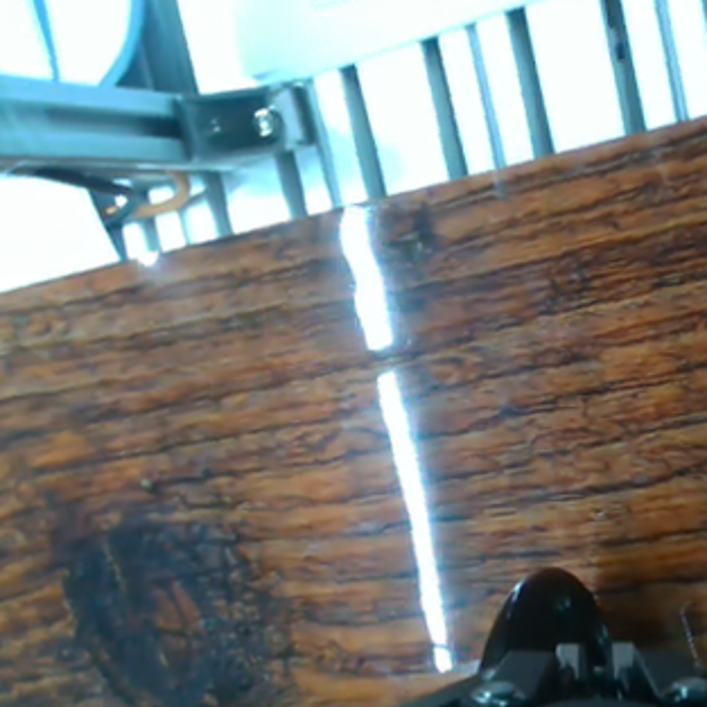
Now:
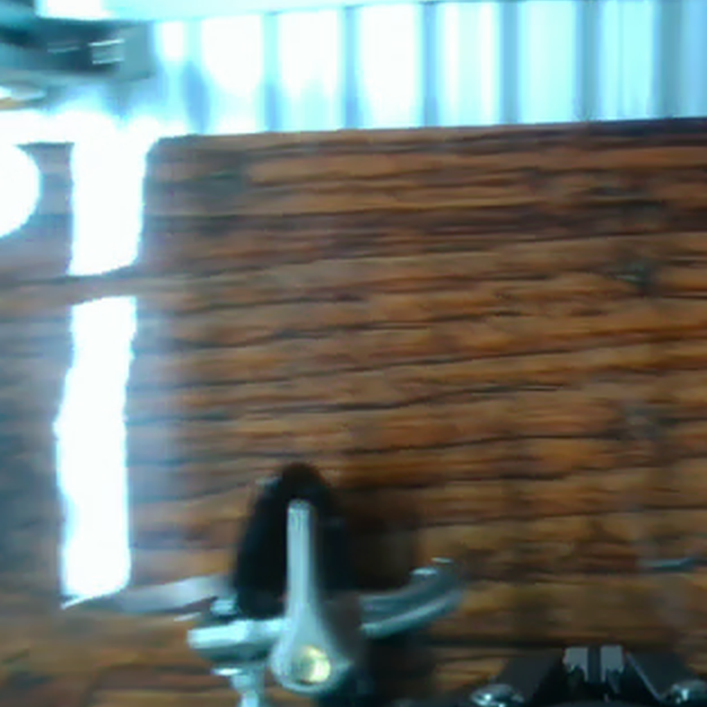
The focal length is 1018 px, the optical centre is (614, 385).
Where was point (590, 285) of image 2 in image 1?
out of view
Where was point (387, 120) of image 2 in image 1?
[587, 137]
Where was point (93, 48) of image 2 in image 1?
[255, 120]
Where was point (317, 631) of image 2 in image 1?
out of view
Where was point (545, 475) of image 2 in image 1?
out of view
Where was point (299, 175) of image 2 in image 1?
[496, 221]
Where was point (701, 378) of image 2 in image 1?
out of view
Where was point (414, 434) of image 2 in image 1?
[677, 515]
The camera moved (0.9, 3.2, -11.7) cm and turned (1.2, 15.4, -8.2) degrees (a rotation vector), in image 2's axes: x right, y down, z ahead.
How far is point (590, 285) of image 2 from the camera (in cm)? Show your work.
In image 1: out of view, so can't triangulate
Estimated depth: about 51.5 cm
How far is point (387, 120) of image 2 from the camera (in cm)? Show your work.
In image 1: (587, 137)
Lens distortion: small
Corrected for the turn = (587, 137) rotated by (-1.2, -15.4, 8.2) degrees = (343, 129)
Shift in x = 343 - 387 = -44 px
Pixels from centre = 343 - 614 = -271 px
Depth = (focal length * move right - pixels from centre * move ahead) / shift = (1018 * 0.9 - (-271) * (-11.7)) / (-44) = (916.2 - 3170.7) / (-44) = -2254.5 / (-44) = 51.2 cm
